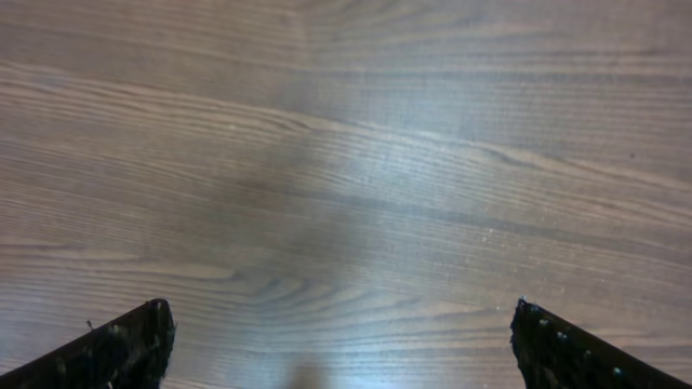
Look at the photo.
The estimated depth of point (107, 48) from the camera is 328 mm.
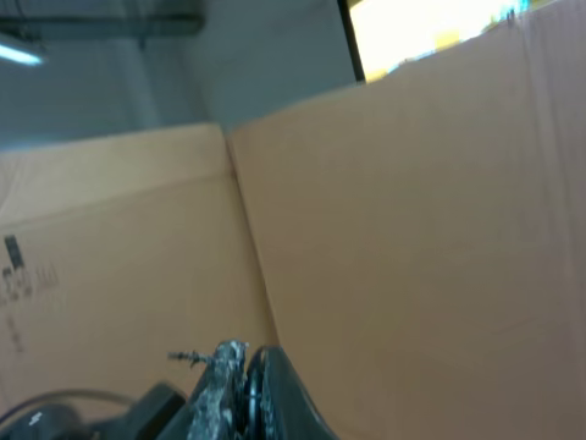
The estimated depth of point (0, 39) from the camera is 3654 mm.
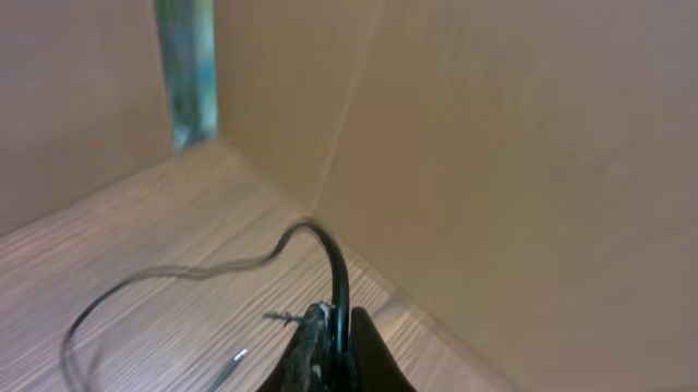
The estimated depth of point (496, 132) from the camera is 279 mm.
